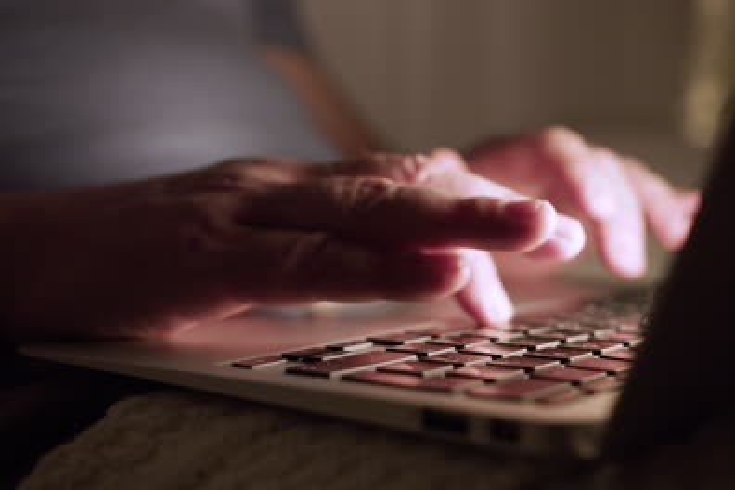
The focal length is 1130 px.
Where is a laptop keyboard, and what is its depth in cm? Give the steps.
Position in the image: (489, 357)
Opposite edges: (232, 364), (641, 342)
Apparent span = √((641 - 232)² + (364 - 342)²) = 410 px
True span ≈ 17.0 cm
Distance = focal length · true span / apparent span = 1130 · 17.0 / 410 = 46.9 cm
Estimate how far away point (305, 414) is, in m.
0.447
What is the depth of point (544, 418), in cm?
37.7
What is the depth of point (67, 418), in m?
0.511
